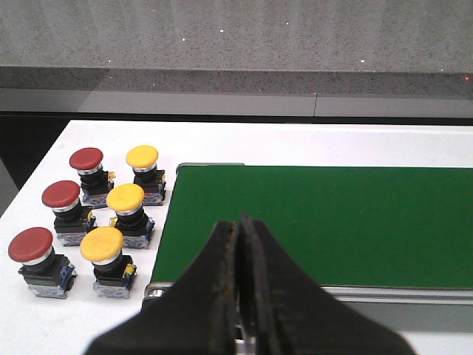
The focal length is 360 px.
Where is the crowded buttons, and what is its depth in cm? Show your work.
Pixel: (125, 198)
Opposite edges: (107, 198), (143, 198)
Apparent size = 143 - 107 = 36 px
Actual size ≈ 3.7 cm
Distance = focal length × actual size / apparent size = 360 × 3.7 / 36 = 37.0 cm
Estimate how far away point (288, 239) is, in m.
0.339
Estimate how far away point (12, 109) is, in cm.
63.2
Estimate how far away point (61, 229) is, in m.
0.404
